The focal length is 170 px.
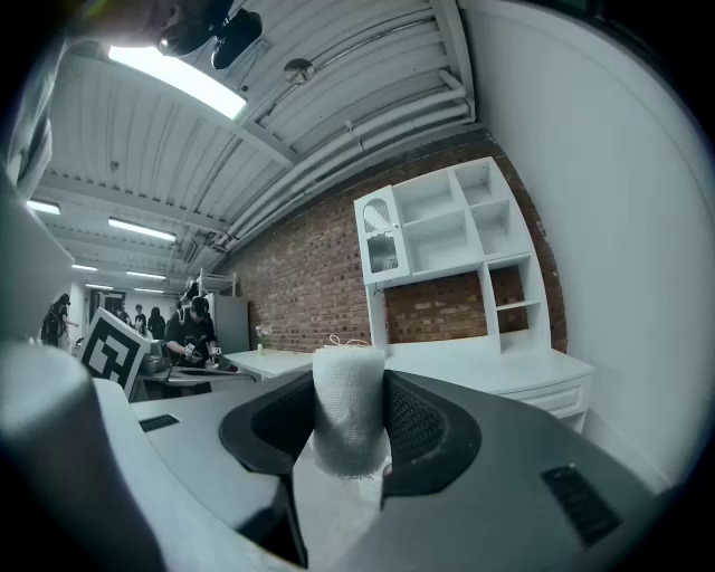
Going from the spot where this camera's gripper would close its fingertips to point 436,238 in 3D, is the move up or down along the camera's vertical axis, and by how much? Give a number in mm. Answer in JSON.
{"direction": "up", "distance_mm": 406}

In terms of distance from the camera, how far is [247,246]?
8.383 ft

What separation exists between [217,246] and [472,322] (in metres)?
3.715

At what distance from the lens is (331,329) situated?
1.554 m

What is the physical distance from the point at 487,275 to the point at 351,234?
1165 mm

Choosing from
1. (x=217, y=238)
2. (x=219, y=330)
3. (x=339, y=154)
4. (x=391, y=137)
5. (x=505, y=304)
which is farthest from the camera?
(x=217, y=238)

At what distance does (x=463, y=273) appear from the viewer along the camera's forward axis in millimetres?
1065

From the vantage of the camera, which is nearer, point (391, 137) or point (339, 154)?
point (391, 137)

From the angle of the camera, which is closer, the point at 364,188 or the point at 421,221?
the point at 421,221

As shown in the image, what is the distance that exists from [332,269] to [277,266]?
886 millimetres

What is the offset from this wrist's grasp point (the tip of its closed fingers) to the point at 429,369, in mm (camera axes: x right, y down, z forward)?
(376, 357, 664)

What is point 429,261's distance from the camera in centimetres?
111.8

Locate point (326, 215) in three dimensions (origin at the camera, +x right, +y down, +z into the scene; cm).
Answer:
(-32.0, -78.6, 171.2)

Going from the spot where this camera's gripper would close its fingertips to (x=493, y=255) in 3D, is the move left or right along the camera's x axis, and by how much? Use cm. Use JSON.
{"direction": "right", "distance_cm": 71.9}

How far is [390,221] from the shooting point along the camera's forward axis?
1.020 m

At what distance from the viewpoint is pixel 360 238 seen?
1121 millimetres

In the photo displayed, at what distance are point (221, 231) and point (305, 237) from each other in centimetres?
185.9

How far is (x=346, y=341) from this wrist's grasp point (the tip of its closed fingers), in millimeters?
1417

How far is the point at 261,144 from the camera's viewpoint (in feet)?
3.846

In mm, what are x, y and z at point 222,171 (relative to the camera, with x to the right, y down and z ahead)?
(-1631, -1428, 1493)

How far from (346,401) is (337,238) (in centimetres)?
163.1

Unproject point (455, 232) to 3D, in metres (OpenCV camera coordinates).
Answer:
(0.682, -0.384, 1.043)

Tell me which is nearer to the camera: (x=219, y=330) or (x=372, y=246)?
(x=372, y=246)

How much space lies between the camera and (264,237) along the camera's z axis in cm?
228.4

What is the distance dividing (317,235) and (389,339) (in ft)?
4.160

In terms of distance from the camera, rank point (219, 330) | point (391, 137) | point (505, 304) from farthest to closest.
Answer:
point (219, 330) > point (391, 137) > point (505, 304)

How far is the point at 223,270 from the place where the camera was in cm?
302.2
